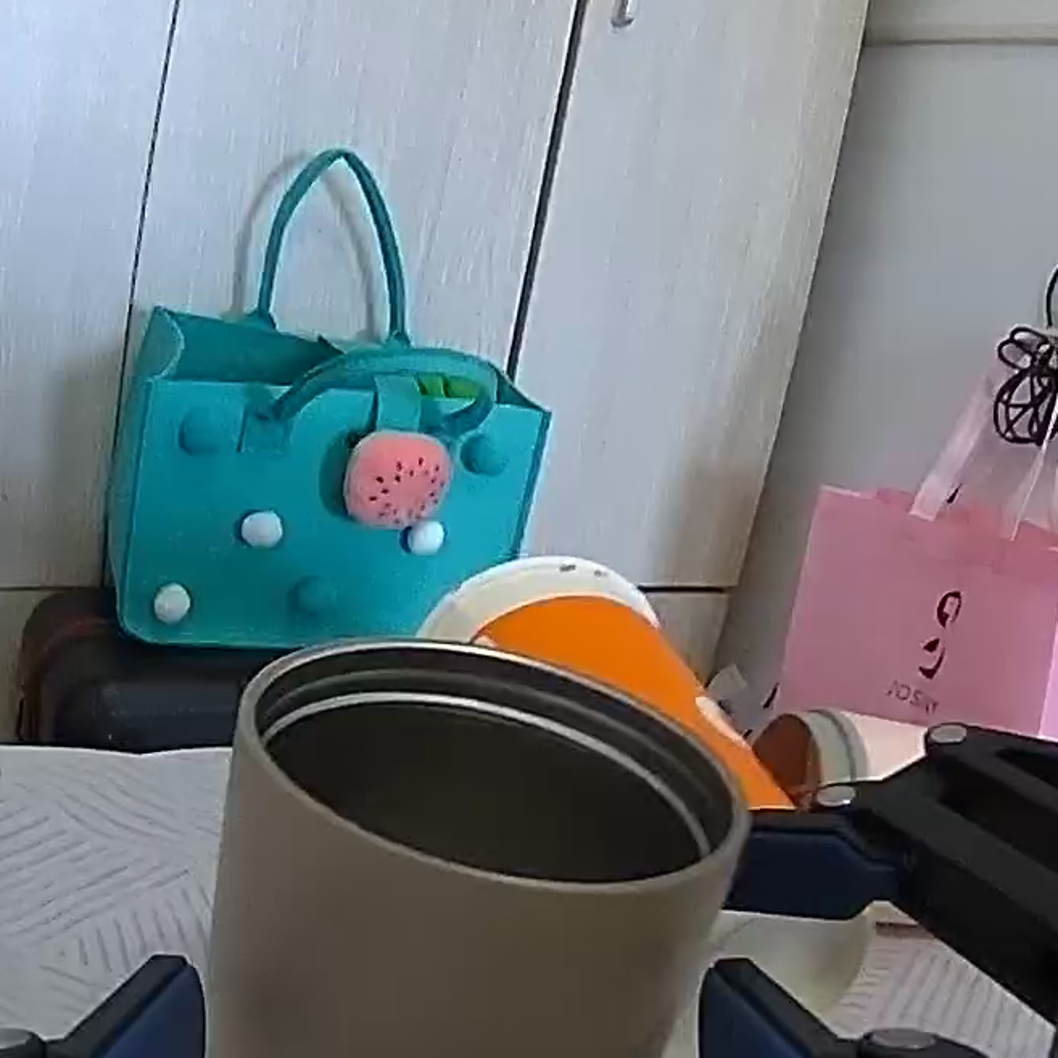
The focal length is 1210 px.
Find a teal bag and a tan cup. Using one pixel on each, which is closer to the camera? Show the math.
Teal bag: at (295, 487), depth: about 78.9 cm
Tan cup: at (519, 843), depth: about 20.4 cm
Depths: 20.4 < 78.9
Closer: tan cup
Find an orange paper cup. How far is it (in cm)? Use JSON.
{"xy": [564, 609], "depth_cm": 32.6}
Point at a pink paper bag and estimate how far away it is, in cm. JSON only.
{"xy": [929, 609], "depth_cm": 97.5}
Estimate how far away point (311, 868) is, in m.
0.148
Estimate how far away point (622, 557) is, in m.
1.210
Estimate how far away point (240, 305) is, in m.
0.913
